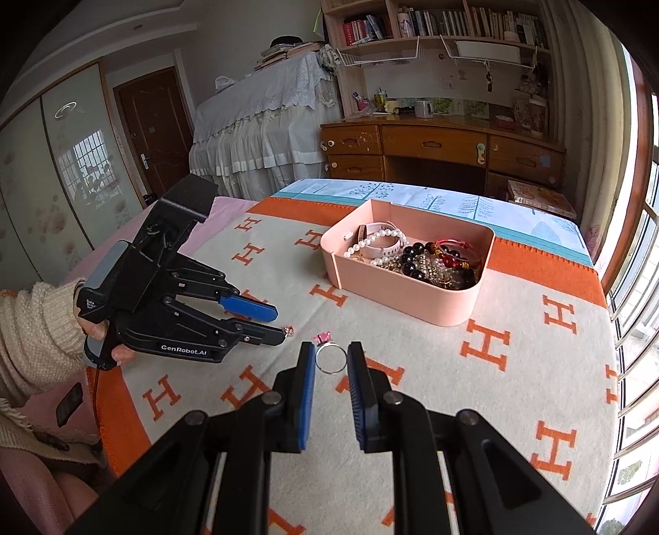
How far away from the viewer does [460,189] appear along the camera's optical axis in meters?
1.128

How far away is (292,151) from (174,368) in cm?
131.3

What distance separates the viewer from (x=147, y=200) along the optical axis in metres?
2.106

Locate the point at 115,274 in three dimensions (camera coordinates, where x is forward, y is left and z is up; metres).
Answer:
(0.118, 0.137, 0.006)

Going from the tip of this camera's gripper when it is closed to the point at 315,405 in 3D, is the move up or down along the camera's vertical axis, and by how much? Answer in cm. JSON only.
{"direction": "down", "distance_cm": 6.3}

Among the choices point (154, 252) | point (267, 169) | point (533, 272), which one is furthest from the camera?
point (267, 169)

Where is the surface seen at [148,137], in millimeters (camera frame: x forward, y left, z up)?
(2101, 2243, 1806)

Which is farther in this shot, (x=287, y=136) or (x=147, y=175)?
(x=147, y=175)

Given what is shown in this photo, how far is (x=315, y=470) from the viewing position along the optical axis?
0.474 ft

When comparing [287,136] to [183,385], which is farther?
[287,136]

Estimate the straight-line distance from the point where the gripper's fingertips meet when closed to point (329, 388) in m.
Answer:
0.084

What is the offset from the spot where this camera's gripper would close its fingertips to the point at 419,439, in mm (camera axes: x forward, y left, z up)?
(-71, -24, -8)

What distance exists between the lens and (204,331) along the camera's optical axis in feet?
0.558

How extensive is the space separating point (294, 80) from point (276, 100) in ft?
0.561

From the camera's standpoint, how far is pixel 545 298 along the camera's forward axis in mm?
206

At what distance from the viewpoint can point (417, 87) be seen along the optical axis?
1122 millimetres

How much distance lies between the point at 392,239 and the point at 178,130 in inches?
136.84

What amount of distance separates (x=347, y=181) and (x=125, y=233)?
4.838ft

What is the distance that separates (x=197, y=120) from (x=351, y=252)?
8.243 feet

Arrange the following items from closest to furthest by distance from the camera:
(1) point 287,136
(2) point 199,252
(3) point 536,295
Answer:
(3) point 536,295, (2) point 199,252, (1) point 287,136

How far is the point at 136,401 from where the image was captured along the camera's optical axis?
8.01 inches

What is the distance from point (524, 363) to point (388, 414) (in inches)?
7.08

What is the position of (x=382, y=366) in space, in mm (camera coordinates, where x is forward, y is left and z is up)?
(202, -44, -71)

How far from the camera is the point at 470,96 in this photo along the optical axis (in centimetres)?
97.9

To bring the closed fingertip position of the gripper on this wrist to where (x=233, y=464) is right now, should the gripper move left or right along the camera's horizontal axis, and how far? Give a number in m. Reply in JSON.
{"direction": "left", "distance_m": 0.026}

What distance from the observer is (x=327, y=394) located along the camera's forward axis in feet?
0.629

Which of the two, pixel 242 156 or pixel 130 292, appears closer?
pixel 130 292
